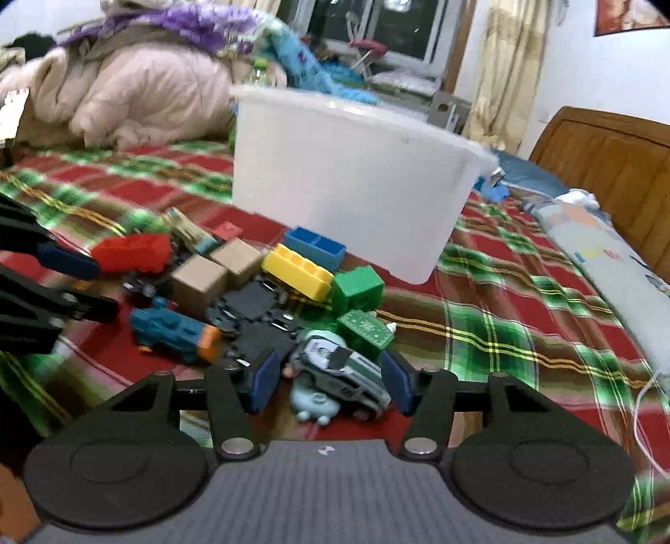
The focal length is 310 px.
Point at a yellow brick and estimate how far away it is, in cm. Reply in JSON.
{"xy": [296, 270], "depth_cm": 22.0}
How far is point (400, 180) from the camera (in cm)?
24.8
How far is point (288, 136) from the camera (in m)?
0.269
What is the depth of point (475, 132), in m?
1.672
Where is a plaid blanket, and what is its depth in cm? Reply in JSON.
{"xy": [503, 301], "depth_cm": 29.9}
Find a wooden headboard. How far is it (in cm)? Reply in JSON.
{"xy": [570, 140], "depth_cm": 103.1}
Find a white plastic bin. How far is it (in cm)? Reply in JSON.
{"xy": [375, 180], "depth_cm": 25.8}
